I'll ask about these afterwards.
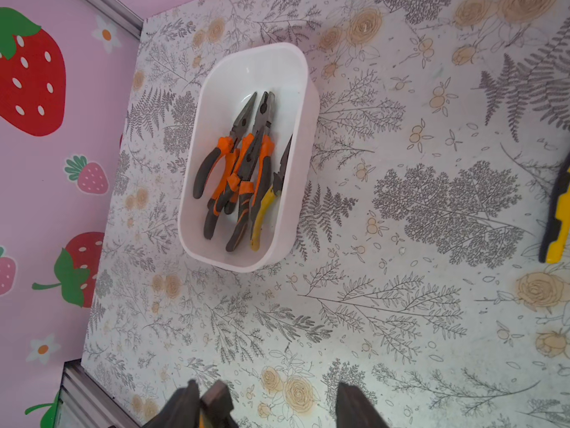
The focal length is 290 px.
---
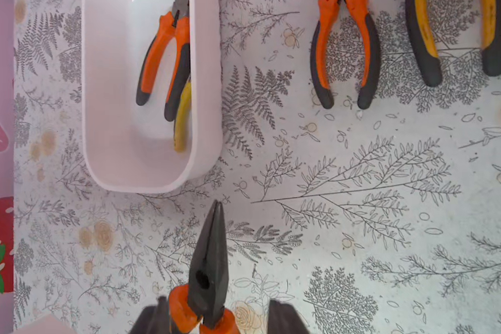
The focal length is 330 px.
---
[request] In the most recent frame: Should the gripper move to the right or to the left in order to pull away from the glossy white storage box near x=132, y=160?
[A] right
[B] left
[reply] [A]
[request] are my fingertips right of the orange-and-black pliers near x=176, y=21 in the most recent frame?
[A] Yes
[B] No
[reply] [A]
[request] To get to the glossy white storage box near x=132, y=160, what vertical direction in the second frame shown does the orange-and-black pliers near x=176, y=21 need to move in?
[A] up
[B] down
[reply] [B]
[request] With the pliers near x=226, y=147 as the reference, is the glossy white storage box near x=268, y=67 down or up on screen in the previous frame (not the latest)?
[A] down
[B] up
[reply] [B]
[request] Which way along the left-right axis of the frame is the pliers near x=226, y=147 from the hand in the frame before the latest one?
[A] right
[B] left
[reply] [B]
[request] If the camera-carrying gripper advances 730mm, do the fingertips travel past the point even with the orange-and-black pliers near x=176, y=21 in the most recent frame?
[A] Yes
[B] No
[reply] [A]
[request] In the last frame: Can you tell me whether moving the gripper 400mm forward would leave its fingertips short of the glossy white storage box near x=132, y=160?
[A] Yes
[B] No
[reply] [B]
